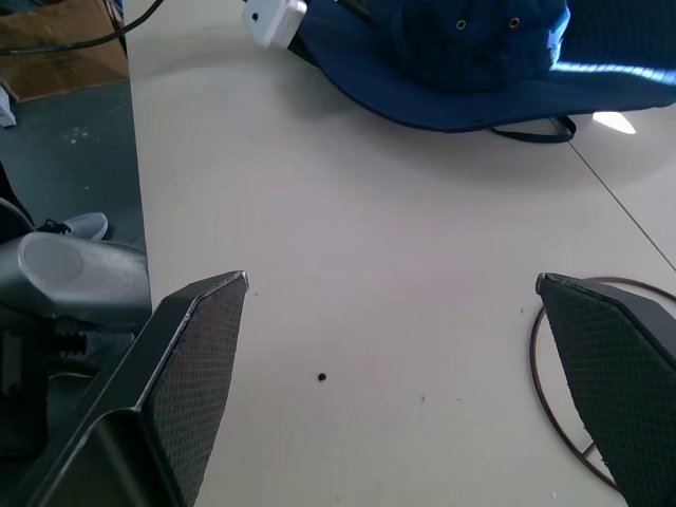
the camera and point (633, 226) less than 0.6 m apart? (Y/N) Y.
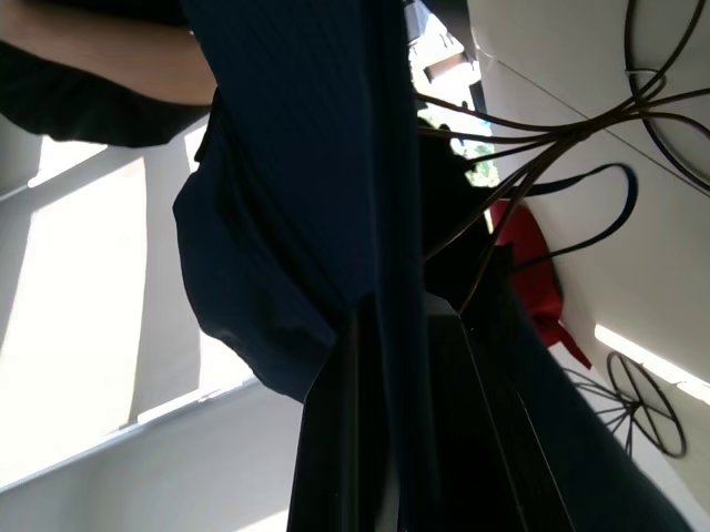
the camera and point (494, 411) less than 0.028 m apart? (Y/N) N.
